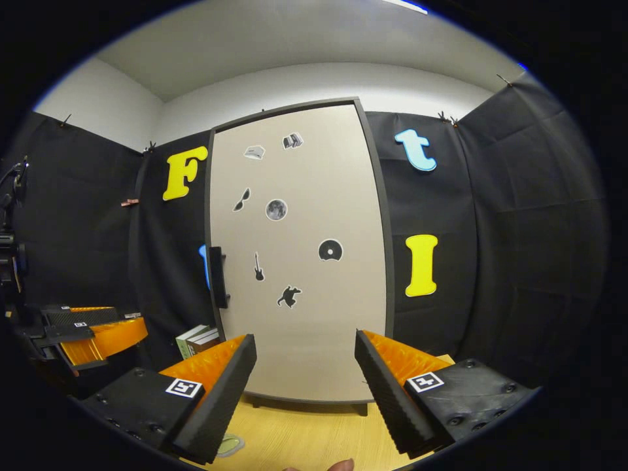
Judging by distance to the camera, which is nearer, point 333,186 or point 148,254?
point 333,186

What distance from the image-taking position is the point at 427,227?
0.849m

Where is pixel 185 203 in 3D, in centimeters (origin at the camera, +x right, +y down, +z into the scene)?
(-54.2, -16.1, 76.4)

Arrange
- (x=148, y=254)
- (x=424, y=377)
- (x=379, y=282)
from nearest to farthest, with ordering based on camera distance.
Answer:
(x=424, y=377)
(x=379, y=282)
(x=148, y=254)

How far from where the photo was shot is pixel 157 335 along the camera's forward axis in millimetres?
660

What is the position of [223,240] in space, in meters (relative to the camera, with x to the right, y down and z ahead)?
(-0.190, 0.011, 0.412)

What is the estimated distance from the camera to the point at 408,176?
0.865 metres

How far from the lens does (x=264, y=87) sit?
0.914m

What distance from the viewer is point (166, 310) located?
0.710m

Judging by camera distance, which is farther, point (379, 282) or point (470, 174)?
point (470, 174)

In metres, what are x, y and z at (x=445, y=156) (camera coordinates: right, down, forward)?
(0.695, -0.467, 0.870)

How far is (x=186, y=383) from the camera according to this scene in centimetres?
6.0

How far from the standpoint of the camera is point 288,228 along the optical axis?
387mm

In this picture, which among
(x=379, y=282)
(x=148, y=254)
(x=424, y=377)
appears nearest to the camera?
(x=424, y=377)

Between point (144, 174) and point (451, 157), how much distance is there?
156.4 centimetres

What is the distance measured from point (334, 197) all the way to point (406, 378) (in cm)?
34.1

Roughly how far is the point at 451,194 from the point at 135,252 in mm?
1503

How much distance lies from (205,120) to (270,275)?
1048 millimetres

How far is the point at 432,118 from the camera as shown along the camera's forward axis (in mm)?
916

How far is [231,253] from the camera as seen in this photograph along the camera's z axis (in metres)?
0.407

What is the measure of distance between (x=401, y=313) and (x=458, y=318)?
0.362 metres

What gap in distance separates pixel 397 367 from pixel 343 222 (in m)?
0.303

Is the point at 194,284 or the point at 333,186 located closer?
the point at 333,186
